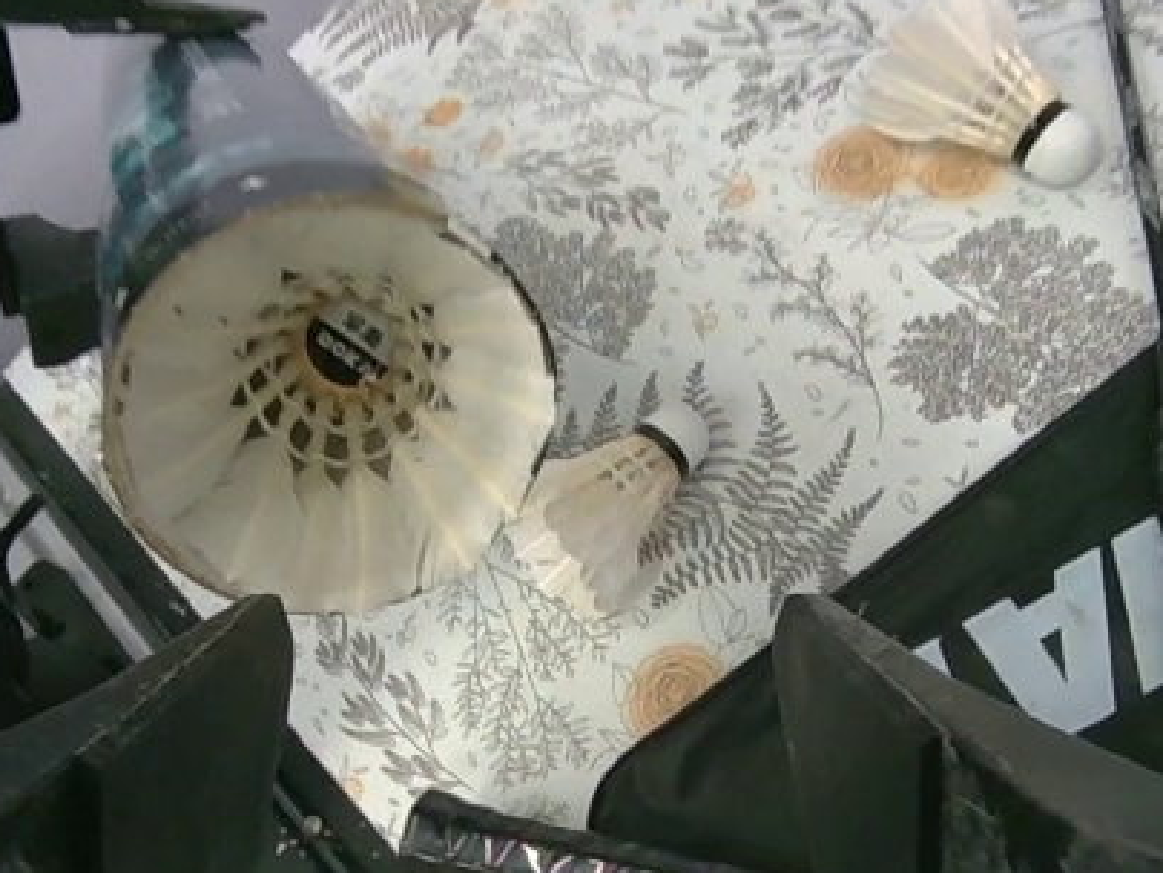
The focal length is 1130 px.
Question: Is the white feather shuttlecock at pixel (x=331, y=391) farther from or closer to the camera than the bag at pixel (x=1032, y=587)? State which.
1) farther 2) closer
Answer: 2

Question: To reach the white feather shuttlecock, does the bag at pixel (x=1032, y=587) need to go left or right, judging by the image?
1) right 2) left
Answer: 2

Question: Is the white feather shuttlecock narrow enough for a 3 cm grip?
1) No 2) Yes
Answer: 1

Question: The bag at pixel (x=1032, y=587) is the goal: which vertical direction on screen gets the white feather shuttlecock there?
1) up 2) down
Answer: 2

